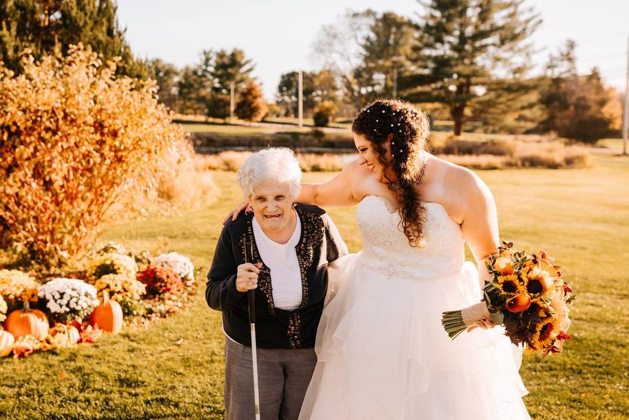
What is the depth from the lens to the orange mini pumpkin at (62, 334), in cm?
503.1
